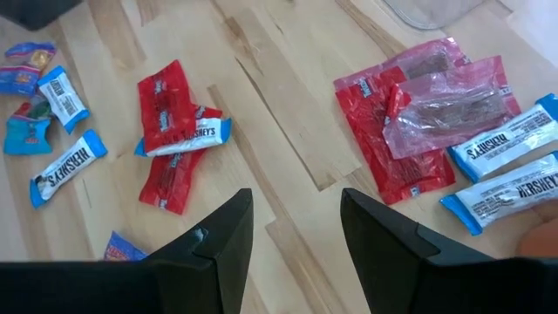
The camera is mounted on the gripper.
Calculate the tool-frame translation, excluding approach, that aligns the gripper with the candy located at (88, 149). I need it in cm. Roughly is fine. The in-plane displacement from the gripper axis to the candy located at (88, 149) amounts to 21 cm to the left and 4 cm down.
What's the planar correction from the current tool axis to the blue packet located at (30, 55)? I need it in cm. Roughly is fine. Shift 34 cm to the left and 5 cm up.
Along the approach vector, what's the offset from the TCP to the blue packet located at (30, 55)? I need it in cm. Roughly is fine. About 29 cm along the axis.
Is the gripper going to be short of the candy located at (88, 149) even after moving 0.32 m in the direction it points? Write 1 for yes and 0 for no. 0
